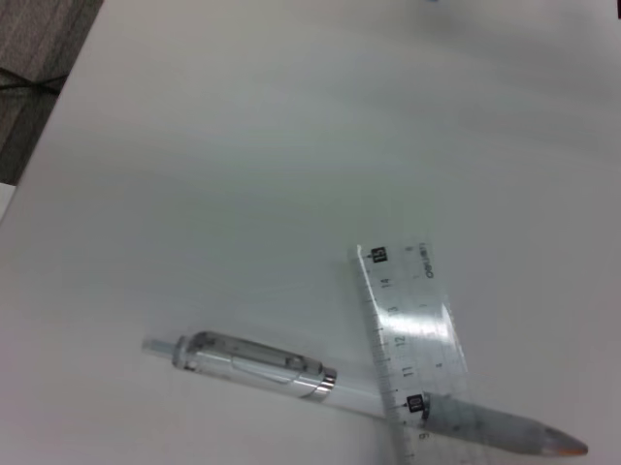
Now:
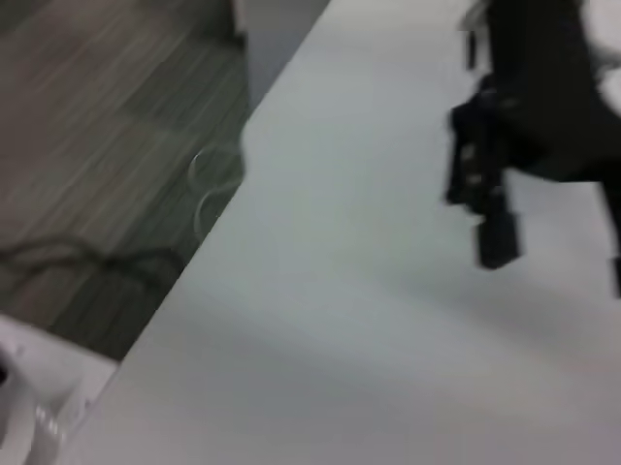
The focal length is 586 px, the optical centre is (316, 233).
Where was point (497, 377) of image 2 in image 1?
[556, 118]
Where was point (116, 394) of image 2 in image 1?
[26, 211]
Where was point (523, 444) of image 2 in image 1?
[600, 199]
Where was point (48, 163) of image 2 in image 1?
out of view
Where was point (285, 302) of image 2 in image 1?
[249, 56]
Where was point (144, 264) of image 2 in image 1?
hidden
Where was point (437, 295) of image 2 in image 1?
[462, 21]
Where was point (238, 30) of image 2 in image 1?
out of view
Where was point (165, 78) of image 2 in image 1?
out of view
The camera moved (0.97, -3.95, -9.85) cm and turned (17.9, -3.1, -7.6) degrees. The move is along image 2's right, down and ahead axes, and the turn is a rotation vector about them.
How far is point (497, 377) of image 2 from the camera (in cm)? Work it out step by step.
Same point in image 1: (556, 118)
Lens distortion: small
Without the rotation = (556, 118) rotated by (-17.9, 3.1, 7.6) degrees = (594, 337)
Disparity in x = 594 - 497 = 97 px
Pixels from centre = 594 - 316 = 278 px
Depth = (focal length × move right - pixels from centre × move ahead) / disparity = (586 × 0.97 - 278 × (-9.85)) / 97 = (568.42 - (-2738.3)) / 97 = 3306.72 / 97 = 34.1 cm
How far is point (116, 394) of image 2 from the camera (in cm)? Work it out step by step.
Same point in image 1: (26, 211)
Lens distortion: small
Without the rotation = (26, 211) rotated by (-17.9, 3.1, 7.6) degrees = (51, 359)
Disparity in x = 51 - 116 = -65 px
Pixels from centre = 51 - 316 = -265 px
Depth = (focal length × move right - pixels from centre × move ahead) / disparity = (586 × 0.97 - (-265) × (-9.85)) / (-65) = (568.42 - 2610.25) / (-65) = -2041.83 / (-65) = 31.4 cm
